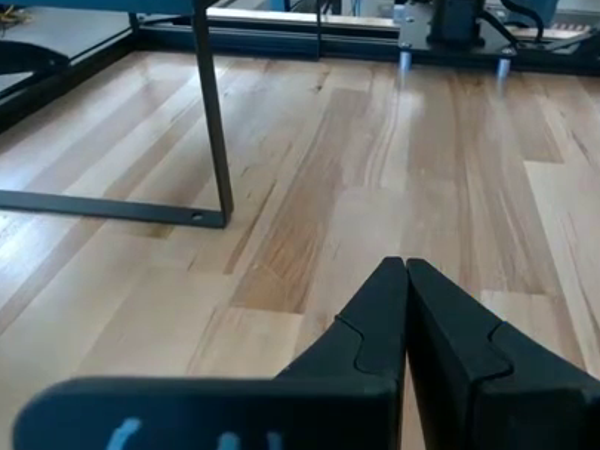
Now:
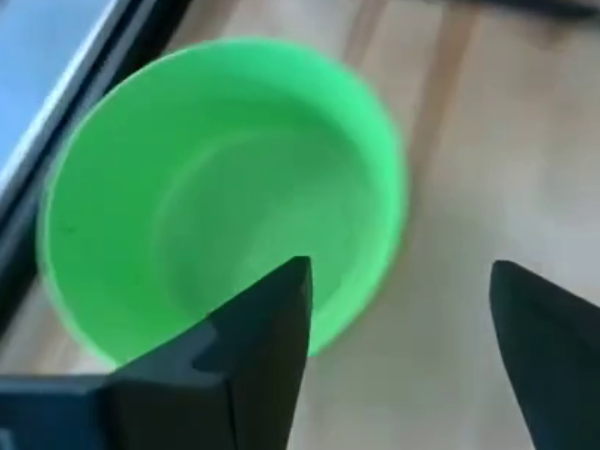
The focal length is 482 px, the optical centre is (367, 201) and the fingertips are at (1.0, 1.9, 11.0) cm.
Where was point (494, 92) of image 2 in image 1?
[94, 269]
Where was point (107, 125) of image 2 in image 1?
out of view
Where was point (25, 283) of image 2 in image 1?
out of view
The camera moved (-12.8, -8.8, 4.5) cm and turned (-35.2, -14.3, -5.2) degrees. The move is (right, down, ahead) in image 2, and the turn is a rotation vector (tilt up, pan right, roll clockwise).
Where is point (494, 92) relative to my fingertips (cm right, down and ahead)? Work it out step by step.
In image 1: (94, 269)
Lens distortion: small
Corrected for the turn = (94, 269) rotated by (35.2, 14.3, 5.2) degrees = (225, -60)
Parallax in x = 225 - 494 = -269 px
Pixels from centre = 225 - 367 = -142 px
Depth = (focal length * move right - pixels from centre * move ahead) / parallax = (482 * (-12.8) - (-142) * 4.5) / (-269) = (-6169.6 - (-639)) / (-269) = -5530.6 / (-269) = 20.6 cm
Right of the camera = (x - centre x) * depth / focal length = (494 - 367) * 20.6 / 482 = 5.4 cm
Down from the camera = (y - centre y) * depth / focal length = (92 - 201) * 20.6 / 482 = -4.7 cm
From the fingertips = (right, down, depth) - fingertips = (5.4, -4.7, 20.6) - (1.0, 1.9, 11.0) = (4.4, -6.6, 9.6) cm
Between the fingers? no
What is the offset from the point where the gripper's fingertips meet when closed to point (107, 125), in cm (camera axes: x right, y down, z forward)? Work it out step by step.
In image 1: out of view, so can't triangulate
Depth by eye: about 16.5 cm
Right of the camera = (x - centre x) * depth / focal length = (107 - 367) * 16.5 / 482 = -8.9 cm
Down from the camera = (y - centre y) * depth / focal length = (125 - 201) * 16.5 / 482 = -2.6 cm
From the fingertips = (right, down, depth) - fingertips = (-8.9, -2.6, 16.5) - (1.0, 1.9, 11.0) = (-9.9, -4.5, 5.5) cm
Between the fingers? no
